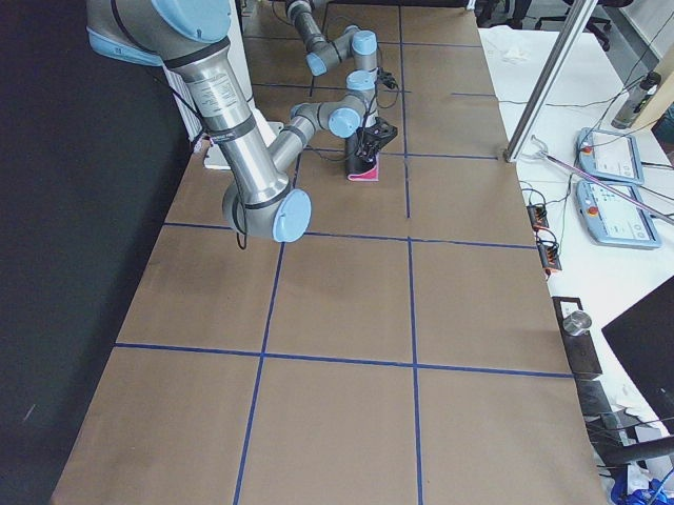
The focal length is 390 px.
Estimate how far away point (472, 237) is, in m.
1.24
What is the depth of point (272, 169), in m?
0.79
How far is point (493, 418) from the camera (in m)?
0.93
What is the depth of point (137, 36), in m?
0.62
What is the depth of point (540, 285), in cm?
114.3
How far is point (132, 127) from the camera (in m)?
1.19
